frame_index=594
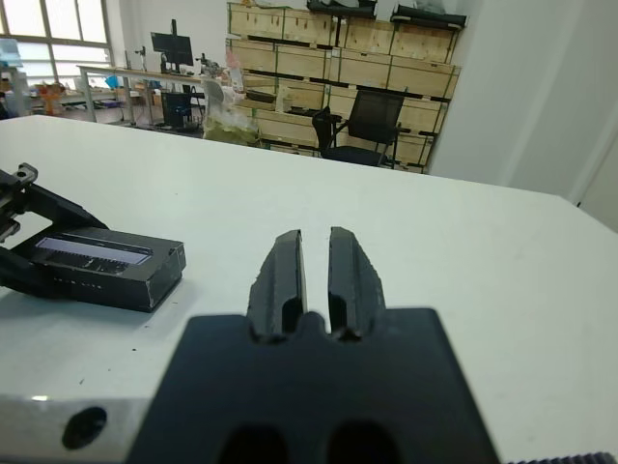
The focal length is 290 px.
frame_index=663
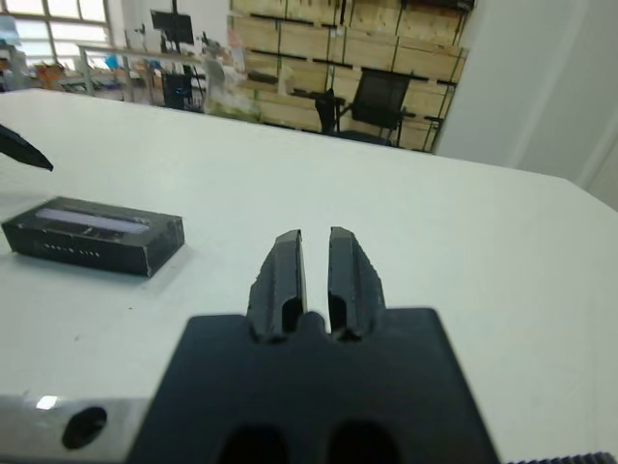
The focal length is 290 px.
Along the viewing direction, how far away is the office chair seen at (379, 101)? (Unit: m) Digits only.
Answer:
2.35
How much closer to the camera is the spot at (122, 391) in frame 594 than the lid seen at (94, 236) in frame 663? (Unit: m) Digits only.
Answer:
0.04
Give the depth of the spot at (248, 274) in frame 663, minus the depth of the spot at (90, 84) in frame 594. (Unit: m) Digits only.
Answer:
-3.19
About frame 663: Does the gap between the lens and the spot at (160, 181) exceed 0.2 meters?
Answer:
yes
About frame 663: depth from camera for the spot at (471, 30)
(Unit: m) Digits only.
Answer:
2.23
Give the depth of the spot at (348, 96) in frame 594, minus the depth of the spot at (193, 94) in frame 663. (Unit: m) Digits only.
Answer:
-0.84
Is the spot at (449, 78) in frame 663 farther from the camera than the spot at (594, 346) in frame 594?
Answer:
yes
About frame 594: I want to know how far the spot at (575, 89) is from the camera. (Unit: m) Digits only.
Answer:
2.02
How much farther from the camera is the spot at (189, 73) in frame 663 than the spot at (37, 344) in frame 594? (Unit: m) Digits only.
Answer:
3.21
